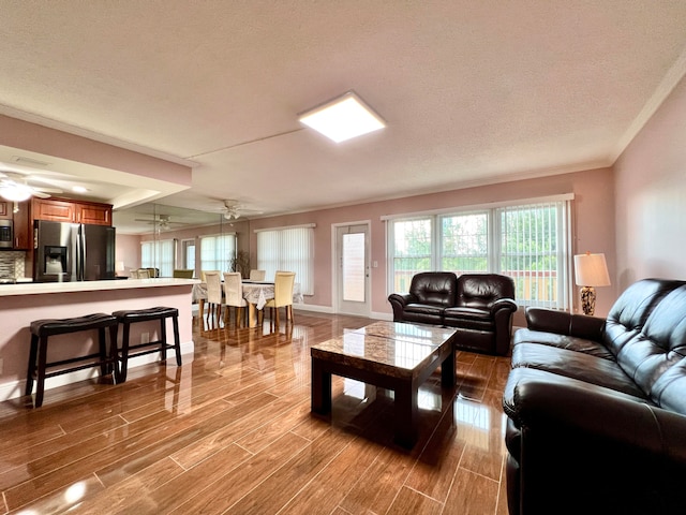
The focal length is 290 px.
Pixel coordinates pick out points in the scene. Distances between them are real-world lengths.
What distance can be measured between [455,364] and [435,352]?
63 centimetres

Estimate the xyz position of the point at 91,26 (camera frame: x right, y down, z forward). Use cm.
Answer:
(-138, -127, 157)

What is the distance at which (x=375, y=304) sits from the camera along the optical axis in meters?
5.89

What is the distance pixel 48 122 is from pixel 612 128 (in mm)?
5357

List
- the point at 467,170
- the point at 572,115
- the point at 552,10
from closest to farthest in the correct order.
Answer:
the point at 552,10 → the point at 572,115 → the point at 467,170

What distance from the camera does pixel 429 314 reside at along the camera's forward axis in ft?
13.0

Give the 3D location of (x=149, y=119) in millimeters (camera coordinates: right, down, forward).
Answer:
(-1760, -1253, 2600)

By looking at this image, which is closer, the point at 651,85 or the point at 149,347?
the point at 651,85

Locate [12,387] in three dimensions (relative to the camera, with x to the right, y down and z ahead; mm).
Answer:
(-2746, 1081, 2373)

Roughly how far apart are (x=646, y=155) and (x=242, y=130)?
3.82m

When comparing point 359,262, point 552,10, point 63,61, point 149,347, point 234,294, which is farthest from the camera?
point 359,262

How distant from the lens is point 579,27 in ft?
5.26

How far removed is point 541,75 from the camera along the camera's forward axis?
2.03m

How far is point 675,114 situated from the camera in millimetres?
2115

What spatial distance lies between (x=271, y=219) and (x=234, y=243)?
128 centimetres

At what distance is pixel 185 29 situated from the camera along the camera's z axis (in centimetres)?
160

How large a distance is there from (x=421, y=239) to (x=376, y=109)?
3246mm

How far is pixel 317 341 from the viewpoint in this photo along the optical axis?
4.03 metres

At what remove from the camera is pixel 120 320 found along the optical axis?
9.09 ft

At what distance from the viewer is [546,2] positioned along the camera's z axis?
4.75 feet

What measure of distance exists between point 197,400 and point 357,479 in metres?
1.51

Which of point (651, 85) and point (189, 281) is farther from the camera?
point (189, 281)
